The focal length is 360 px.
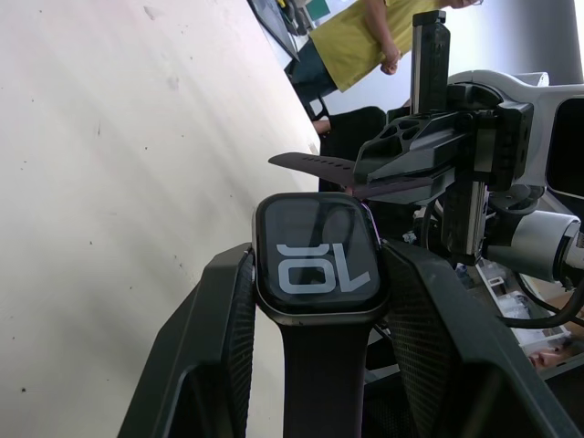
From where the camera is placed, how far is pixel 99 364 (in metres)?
0.13

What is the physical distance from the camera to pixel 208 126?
266 mm

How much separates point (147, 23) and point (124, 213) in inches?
6.22

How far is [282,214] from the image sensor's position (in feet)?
0.34

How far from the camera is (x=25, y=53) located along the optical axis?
0.15m

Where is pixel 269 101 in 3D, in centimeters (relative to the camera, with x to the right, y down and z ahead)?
(-2.7, -13.9, 43.2)

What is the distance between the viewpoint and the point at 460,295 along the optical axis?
0.07 metres

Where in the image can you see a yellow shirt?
(364, 41)

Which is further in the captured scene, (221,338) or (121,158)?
(121,158)

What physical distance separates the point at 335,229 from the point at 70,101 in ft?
0.46

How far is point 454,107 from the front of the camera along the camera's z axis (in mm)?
178

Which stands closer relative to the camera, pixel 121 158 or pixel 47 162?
pixel 47 162

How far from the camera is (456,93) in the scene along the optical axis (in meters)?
0.17

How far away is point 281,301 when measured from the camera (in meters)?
0.08

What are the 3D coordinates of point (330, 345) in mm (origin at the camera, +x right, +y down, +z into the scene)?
(10, 32, 89)

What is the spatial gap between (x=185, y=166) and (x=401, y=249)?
0.17 meters

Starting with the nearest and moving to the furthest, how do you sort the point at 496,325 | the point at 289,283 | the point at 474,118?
the point at 496,325, the point at 289,283, the point at 474,118

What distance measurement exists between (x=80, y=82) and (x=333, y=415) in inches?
7.04
